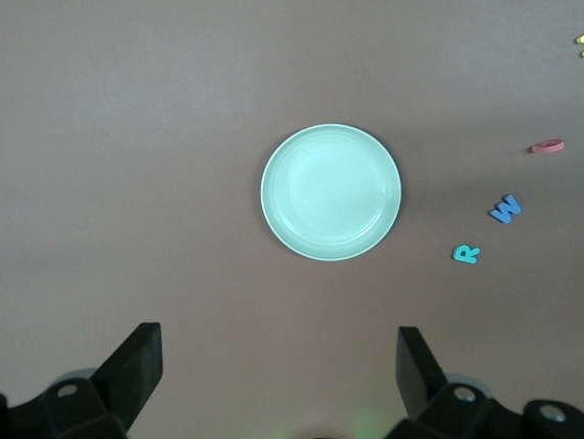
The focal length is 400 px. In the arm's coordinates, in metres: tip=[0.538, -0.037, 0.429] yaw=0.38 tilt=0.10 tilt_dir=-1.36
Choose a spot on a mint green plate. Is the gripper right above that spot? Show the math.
Mint green plate: at (330, 191)
Where the gripper would land: (303, 183)
Offset right in the picture ~ 0.040 m
Offset up in the picture ~ -0.013 m
Picture right, in the arm's axes = (cos(yaw), sin(yaw)) = (cos(0.38), sin(0.38)) = (0.929, 0.371)
Picture up, in the arm's axes = (-sin(yaw), cos(yaw)) = (-0.371, 0.929)
Move = offset right * picture right + offset up * picture up = 0.040 * (0.929, 0.371) + (-0.013) * (-0.371, 0.929) = (0.042, 0.003) m
New position = tip + move = (0.538, -0.037) + (0.042, 0.003) = (0.580, -0.034) m
Distance to move = sqrt(0.042**2 + 0.003**2) = 0.042 m
Lined up (within 0.02 m)? 0.042 >= 0.02, so no
